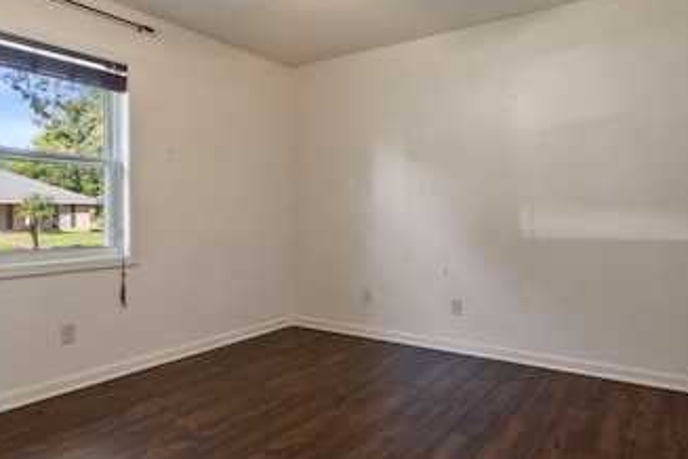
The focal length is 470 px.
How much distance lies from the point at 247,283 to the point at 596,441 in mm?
2910

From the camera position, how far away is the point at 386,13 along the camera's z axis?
132 inches

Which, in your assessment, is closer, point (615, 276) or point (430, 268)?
point (615, 276)

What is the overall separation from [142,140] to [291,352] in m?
1.95

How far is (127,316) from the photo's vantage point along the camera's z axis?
10.9 ft

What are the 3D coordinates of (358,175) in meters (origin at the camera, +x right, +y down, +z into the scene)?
(0.14, -0.49, 4.29)

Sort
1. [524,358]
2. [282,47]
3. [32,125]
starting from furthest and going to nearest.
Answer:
[282,47], [524,358], [32,125]

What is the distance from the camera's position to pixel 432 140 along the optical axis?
3852 millimetres

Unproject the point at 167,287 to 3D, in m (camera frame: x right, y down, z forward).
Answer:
(-1.33, 0.43, 3.58)

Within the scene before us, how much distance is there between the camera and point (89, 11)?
9.98 feet

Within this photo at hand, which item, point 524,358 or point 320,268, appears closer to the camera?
point 524,358

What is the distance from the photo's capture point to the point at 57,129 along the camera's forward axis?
301cm

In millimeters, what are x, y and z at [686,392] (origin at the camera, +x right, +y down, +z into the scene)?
(2079, 986, 2842)

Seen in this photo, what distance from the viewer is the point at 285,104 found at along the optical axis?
4611 millimetres

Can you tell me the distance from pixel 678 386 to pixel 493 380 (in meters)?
1.10

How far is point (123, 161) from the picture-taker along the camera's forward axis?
10.8 feet

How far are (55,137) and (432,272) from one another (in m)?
2.84

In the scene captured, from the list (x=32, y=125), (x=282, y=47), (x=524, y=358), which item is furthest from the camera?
(x=282, y=47)

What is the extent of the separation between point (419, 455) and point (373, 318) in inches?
80.5

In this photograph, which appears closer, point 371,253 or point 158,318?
point 158,318

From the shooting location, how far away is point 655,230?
295 centimetres

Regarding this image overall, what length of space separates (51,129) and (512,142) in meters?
3.12

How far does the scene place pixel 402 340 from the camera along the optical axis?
13.1ft
